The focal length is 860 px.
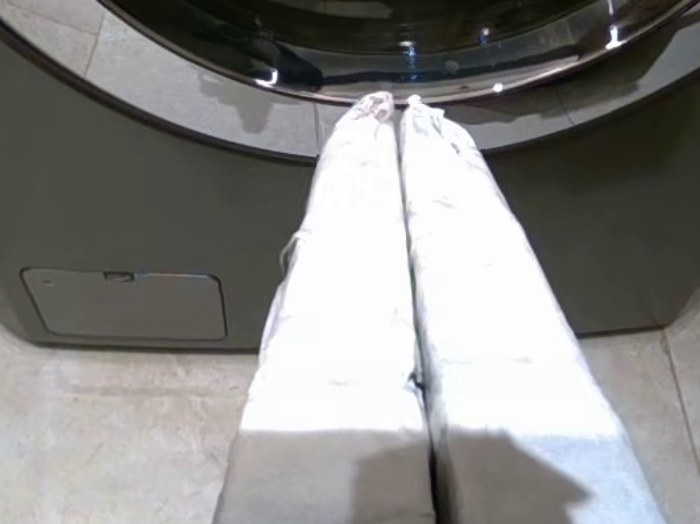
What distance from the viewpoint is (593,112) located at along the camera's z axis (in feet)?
1.856

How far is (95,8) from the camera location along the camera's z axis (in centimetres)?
45.9

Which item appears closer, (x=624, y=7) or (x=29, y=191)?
(x=624, y=7)

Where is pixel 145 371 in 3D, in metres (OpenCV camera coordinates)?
(-0.191, 0.102, 0.807)

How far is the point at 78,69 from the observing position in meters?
0.491

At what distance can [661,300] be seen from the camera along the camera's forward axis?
31.82 inches

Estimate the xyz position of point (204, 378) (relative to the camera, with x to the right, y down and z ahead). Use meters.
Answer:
(-0.135, 0.107, 0.809)

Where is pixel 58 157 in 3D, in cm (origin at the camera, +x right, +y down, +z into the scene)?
(-19.8, -7.2, 57.2)

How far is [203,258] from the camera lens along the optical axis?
68.1cm

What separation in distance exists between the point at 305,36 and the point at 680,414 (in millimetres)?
537

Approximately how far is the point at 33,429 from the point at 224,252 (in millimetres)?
257

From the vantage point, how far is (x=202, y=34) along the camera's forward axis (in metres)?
0.486

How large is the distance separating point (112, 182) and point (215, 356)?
270 mm

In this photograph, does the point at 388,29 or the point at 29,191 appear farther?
the point at 29,191

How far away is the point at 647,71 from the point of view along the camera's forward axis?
0.538m

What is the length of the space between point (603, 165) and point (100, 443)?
1.592ft

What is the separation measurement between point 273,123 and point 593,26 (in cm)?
20.3

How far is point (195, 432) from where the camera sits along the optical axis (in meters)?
0.780

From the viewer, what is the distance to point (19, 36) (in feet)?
1.551

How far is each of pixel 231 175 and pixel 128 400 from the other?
0.970 ft
